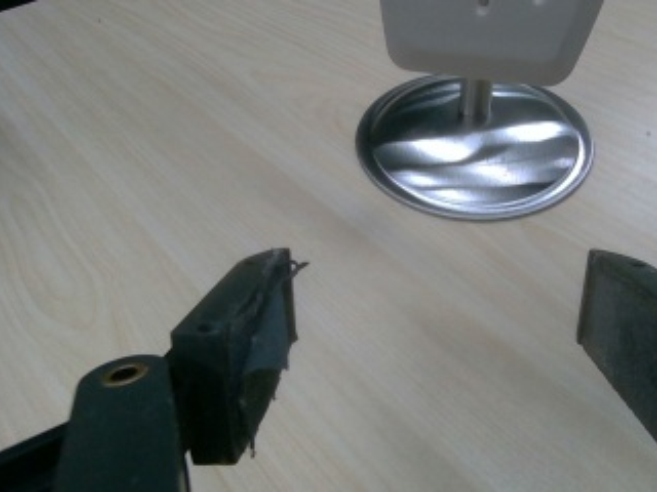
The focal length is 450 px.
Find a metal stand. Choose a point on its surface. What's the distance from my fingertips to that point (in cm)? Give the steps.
Where the fingertips would meet: at (430, 271), depth ≈ 11.2 cm
Metal stand: at (477, 146), depth ≈ 26.5 cm
Forward = object depth - fingertip depth = 26.5 - 11.2 = 15.3 cm
Right of the fingertips ≈ 4.0 cm
Down from the fingertips ≈ -6.5 cm
Total distance = √(forward² + right² + down²) = √(15.3² + 4.0² + (-6.5)²) = 17.1 cm
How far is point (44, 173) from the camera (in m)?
0.280
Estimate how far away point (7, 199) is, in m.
0.267
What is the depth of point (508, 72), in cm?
14.5
